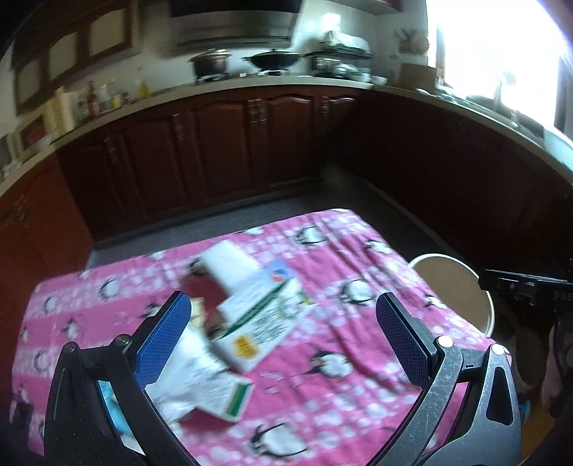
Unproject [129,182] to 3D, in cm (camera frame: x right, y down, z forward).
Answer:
(-85.9, -29.3, 98.8)

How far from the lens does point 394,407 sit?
0.16 metres

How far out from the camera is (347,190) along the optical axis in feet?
5.13

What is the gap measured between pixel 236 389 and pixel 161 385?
76 mm

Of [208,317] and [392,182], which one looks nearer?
[208,317]

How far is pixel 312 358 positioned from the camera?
0.23 metres

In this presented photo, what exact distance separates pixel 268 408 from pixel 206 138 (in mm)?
1178

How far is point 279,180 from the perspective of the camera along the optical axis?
138.7 cm

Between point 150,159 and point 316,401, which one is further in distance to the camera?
point 150,159

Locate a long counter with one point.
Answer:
[250, 84]

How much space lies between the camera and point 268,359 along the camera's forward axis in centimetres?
23.0

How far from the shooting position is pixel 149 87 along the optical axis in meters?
1.09

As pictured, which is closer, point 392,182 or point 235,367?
point 235,367

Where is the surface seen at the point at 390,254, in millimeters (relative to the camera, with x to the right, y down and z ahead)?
(185, 34, 349)

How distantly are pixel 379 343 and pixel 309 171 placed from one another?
1323 mm

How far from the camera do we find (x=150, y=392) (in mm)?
140

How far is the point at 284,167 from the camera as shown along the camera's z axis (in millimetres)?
1342

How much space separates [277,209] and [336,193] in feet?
1.52
